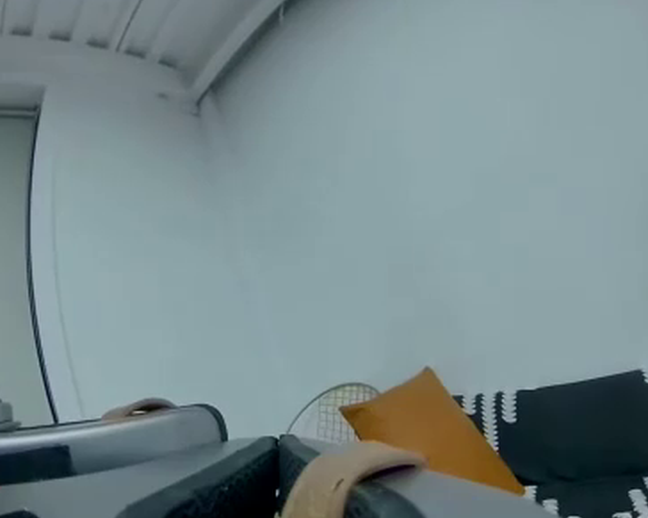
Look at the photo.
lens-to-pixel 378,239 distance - 44 inches
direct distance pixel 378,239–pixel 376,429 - 28 inches
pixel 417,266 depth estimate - 41 inches
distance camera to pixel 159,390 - 37 inches
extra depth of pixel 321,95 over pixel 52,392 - 27 inches
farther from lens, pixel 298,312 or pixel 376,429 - pixel 298,312
